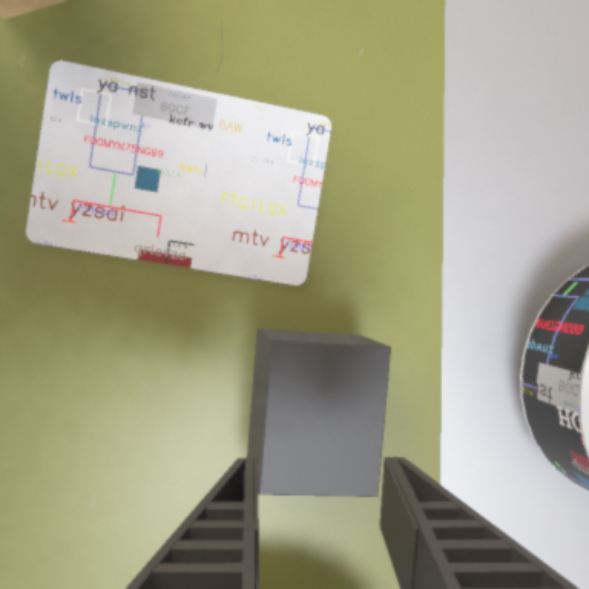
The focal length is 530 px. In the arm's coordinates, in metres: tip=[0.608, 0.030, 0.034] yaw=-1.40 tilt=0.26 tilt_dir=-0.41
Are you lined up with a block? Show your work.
Block: pixel (318, 413)
Where the gripper would land: (284, 435)
Gap right in the image ~ 0.009 m
Gap up in the image ~ 0.007 m
Image right, in the arm's axes = (cos(yaw), sin(yaw)) = (cos(-1.40), sin(-1.40)) = (0.170, -0.985)
Image up, in the arm's axes = (-sin(yaw), cos(yaw)) = (0.985, 0.170)
Move = gap right * image right + gap up * image up = 0.009 * (0.170, -0.985) + 0.007 * (0.985, 0.170) = (0.008, -0.008) m
Target = tip + move = (0.608, 0.030) + (0.008, -0.008) = (0.616, 0.022) m
Distance to move = sqrt(0.008**2 + (-0.008)**2) = 0.011 m
Lined up (within 0.02 m)? 0.011 < 0.02, so yes
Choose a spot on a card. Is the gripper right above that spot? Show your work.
Card: pixel (177, 175)
Where the gripper would land: (284, 435)
Gap right in the image ~ -0.028 m
Gap up in the image ~ 0.075 m
Image right, in the arm's axes = (cos(yaw), sin(yaw)) = (cos(-1.40), sin(-1.40)) = (0.170, -0.985)
Image up, in the arm's axes = (-sin(yaw), cos(yaw)) = (0.985, 0.170)
Move = gap right * image right + gap up * image up = -0.028 * (0.170, -0.985) + 0.075 * (0.985, 0.170) = (0.069, 0.040) m
Target = tip + move = (0.608, 0.030) + (0.069, 0.040) = (0.677, 0.070) m
Distance to move = sqrt(0.069**2 + 0.040**2) = 0.080 m
Lined up (within 0.02 m)? 0.080 >= 0.02, so no
